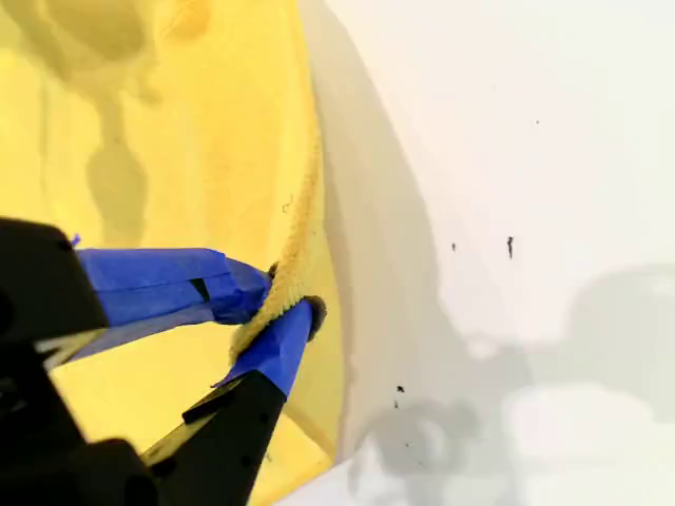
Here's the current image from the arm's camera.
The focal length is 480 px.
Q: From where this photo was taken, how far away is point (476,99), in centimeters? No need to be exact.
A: 18 cm
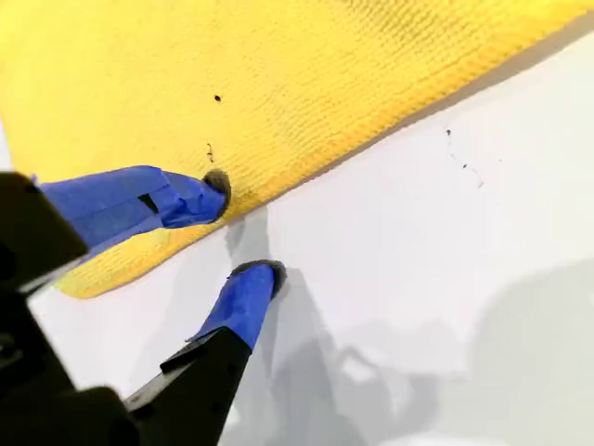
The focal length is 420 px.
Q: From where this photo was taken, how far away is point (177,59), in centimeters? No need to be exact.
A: 18 cm
